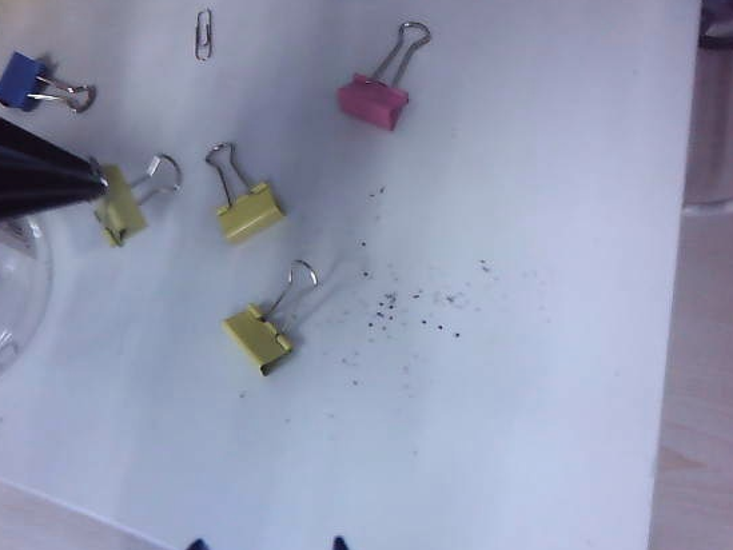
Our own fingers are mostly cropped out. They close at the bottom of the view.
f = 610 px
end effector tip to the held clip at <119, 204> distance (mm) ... 155
